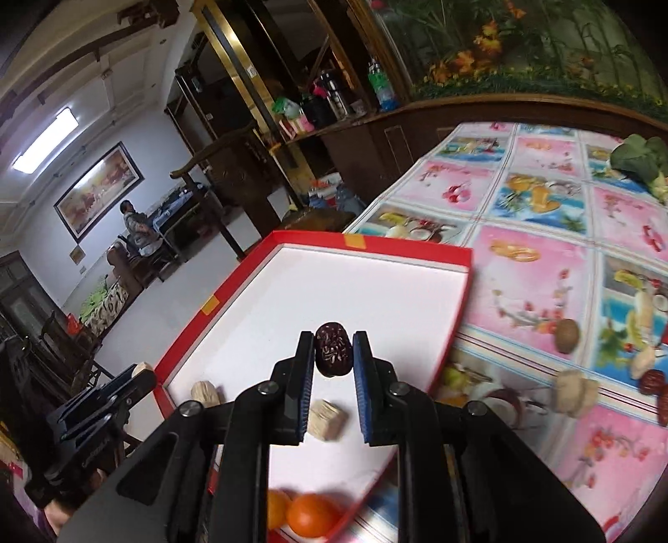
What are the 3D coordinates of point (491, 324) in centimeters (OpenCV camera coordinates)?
(12.2, 3.7, 16.6)

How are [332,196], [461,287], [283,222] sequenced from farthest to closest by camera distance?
[332,196] → [283,222] → [461,287]

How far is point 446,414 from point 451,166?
40.1 centimetres

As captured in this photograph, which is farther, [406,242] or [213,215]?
[213,215]

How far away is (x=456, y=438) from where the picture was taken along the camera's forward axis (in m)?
0.060

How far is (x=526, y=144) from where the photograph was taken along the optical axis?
12.53 inches

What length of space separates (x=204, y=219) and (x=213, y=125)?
149.0 centimetres

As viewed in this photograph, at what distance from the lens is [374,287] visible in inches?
9.32

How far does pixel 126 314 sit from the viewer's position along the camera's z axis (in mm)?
3010

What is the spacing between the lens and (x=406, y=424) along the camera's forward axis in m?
0.062

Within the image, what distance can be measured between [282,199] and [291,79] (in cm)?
157.0

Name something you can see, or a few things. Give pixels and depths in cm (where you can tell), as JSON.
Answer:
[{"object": "dark red date", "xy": [332, 348], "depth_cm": 11.7}, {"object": "green vegetable", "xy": [639, 158]}, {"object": "flowery tablecloth", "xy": [542, 251], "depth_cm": 18.2}, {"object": "oranges", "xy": [308, 514]}, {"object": "walnut", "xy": [567, 336]}]

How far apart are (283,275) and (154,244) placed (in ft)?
11.878

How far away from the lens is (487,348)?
0.509 feet

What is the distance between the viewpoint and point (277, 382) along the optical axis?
84mm

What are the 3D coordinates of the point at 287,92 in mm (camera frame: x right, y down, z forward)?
(-350, -1463, 1653)

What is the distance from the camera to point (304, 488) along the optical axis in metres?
0.128

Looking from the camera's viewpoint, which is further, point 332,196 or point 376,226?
point 332,196
